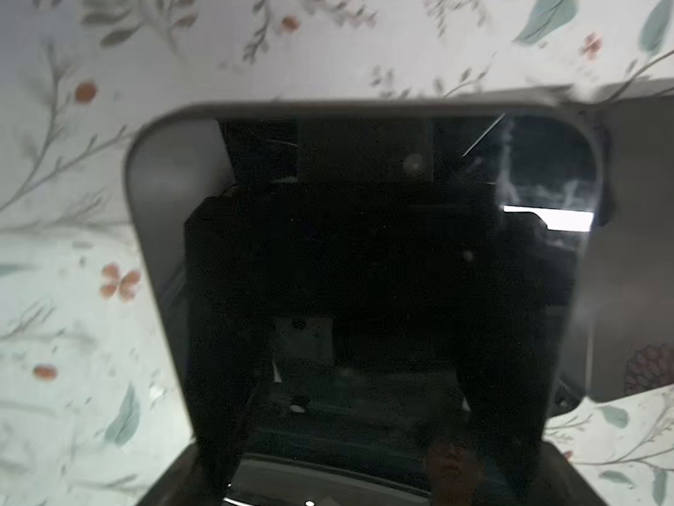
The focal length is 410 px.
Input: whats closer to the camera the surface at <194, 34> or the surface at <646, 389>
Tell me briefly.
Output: Should be the surface at <194, 34>.
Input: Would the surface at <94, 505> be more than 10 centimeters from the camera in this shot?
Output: Yes.
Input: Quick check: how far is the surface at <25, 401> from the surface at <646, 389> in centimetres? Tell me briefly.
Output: Best guess: 29.2 centimeters.
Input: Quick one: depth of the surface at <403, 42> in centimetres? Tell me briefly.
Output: Close to 16.1 centimeters.
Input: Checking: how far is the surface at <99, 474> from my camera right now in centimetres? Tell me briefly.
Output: 18.1 centimeters from the camera.
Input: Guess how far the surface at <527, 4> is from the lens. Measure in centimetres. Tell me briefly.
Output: Depth: 16.5 centimeters.
